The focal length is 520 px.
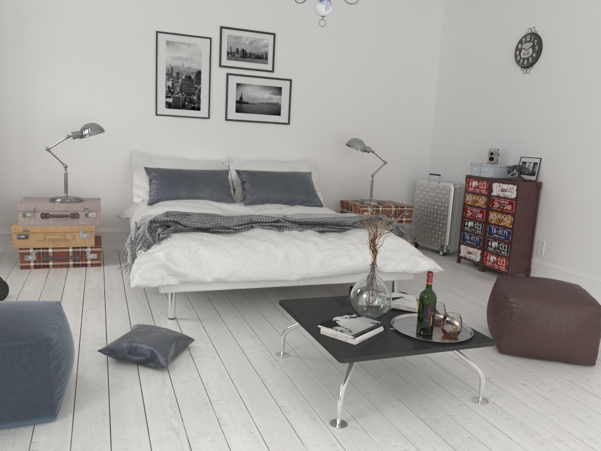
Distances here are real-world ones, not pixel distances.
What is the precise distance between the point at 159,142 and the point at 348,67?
2274mm

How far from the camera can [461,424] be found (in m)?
2.29

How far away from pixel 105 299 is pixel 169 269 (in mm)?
864

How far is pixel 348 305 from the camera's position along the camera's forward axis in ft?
9.43

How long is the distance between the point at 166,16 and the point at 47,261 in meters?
2.59

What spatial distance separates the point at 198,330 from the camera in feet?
10.6

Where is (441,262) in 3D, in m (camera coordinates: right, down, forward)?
(1.50, 0.39, 5.53)

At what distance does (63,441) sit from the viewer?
6.60 feet

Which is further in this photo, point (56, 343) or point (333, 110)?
point (333, 110)

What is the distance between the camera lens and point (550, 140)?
15.6 feet

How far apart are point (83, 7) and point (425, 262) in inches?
152

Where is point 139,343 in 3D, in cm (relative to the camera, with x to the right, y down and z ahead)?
(-83, 61, 269)

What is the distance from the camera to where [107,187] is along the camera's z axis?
5.18 meters

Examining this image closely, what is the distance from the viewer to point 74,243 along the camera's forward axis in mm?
4493

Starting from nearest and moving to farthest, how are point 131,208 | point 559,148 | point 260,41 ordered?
point 559,148 → point 131,208 → point 260,41

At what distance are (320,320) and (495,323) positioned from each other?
4.04 ft

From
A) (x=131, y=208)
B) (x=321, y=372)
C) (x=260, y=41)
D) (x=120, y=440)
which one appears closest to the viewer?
(x=120, y=440)

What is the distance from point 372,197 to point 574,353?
3551 mm

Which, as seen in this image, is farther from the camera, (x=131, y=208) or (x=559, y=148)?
(x=131, y=208)

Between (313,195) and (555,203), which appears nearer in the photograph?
(555,203)

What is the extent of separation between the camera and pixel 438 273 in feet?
16.5

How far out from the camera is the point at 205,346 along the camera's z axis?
2998 mm

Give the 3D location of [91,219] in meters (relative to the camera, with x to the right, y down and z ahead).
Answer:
(-1.81, -0.05, 4.51)
